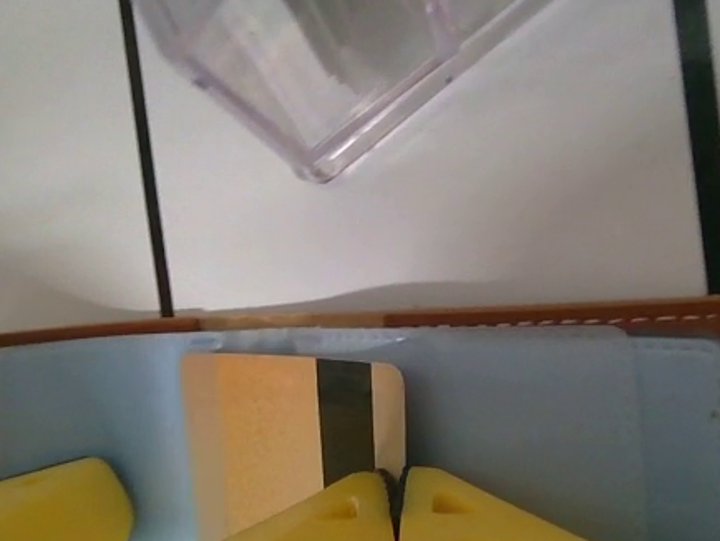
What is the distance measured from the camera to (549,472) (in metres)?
0.09

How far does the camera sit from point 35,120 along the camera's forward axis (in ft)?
0.49

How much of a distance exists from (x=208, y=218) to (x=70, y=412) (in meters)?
0.05

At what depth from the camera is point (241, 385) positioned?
0.11 m

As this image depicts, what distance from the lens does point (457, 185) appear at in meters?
0.10

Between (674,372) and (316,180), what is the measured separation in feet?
0.21

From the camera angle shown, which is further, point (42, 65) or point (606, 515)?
point (42, 65)

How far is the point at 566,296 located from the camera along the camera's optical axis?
93 millimetres

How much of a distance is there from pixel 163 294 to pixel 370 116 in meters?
0.06

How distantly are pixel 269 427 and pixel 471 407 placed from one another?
0.04 meters

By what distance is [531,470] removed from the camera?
0.09 m

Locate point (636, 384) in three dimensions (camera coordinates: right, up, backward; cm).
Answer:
(3.5, -1.4, -8.2)

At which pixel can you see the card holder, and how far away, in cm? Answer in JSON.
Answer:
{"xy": [566, 414], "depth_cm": 8.6}

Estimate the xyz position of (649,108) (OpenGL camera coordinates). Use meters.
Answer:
(0.039, 0.022, -0.086)

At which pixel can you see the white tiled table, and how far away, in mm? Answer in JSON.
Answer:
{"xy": [549, 198], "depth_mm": 93}

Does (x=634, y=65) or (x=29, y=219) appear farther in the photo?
(x=29, y=219)

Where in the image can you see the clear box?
[301, 15]

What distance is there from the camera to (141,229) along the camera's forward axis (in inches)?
5.30

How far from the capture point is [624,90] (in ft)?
0.28
